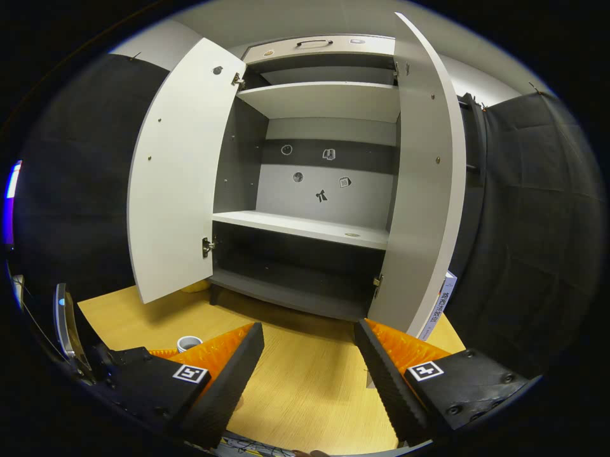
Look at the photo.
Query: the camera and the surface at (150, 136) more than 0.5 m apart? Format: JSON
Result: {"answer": false}
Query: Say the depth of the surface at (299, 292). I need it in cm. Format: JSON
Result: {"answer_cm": 61.1}
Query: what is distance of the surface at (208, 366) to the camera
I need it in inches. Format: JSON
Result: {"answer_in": 3.0}
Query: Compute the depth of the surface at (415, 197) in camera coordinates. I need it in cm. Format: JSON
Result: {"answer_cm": 28.3}
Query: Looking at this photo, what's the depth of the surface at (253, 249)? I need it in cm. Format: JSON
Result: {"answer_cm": 85.2}
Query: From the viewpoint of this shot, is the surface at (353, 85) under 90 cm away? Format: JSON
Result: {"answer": true}
